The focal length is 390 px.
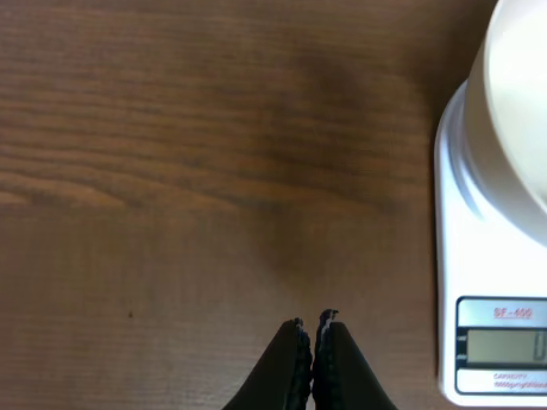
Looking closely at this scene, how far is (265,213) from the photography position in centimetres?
25.0

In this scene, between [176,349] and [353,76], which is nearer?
[176,349]

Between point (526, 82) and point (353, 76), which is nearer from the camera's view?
point (526, 82)

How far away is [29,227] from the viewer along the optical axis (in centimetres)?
25.9

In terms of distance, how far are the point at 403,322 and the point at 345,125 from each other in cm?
13.4

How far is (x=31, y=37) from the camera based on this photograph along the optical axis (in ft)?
0.947

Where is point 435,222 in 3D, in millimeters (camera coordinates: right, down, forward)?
(105, 12, 241)

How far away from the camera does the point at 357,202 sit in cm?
24.8

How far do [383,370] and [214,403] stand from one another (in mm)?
101

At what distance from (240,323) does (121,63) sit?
19.5 centimetres

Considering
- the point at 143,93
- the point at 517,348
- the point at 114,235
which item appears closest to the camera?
the point at 517,348

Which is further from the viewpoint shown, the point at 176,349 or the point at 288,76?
the point at 288,76

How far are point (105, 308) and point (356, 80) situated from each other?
0.722 ft

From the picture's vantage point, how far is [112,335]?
0.241 m

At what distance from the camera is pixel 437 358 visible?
0.224 m

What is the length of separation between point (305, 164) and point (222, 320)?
0.364ft

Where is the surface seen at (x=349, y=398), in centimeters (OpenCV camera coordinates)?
(1.2, 3.0, 5.9)

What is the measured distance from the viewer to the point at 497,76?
8.17 inches

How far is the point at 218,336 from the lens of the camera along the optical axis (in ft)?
0.775

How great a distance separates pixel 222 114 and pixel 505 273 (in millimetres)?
205

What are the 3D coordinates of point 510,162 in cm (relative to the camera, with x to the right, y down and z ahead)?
(9.4, -1.7, 14.3)

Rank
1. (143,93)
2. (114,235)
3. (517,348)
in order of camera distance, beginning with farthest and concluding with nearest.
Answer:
1. (143,93)
2. (114,235)
3. (517,348)

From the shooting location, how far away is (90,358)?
23.9cm
